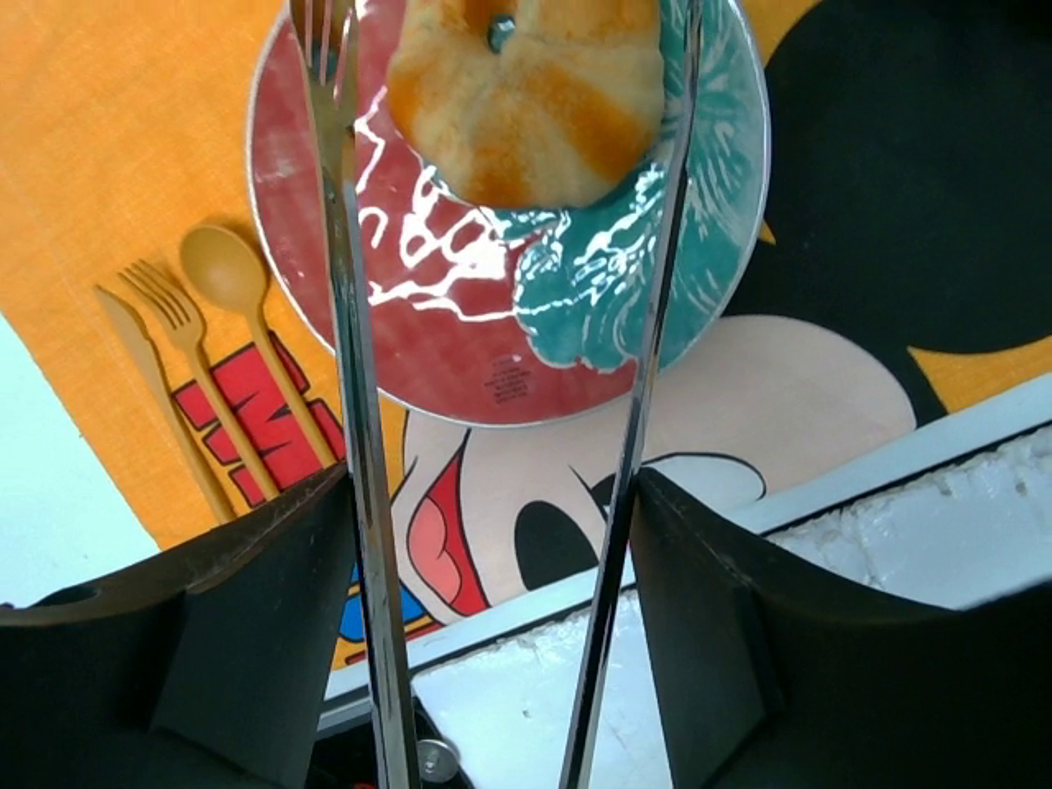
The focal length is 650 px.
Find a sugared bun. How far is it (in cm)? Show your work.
Location: (543, 122)
Edge pixels: (388, 104), (663, 104)
Span in the image = 663 − 388 = 275 px
Real span ≈ 10.5 cm
Depth = focal length × real span / span in the image = 650 × 10.5 / 275 = 24.8 cm
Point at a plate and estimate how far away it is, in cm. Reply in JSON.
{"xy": [510, 311], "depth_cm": 28.8}
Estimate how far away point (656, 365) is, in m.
0.273
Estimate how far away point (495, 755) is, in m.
0.369
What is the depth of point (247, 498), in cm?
34.9
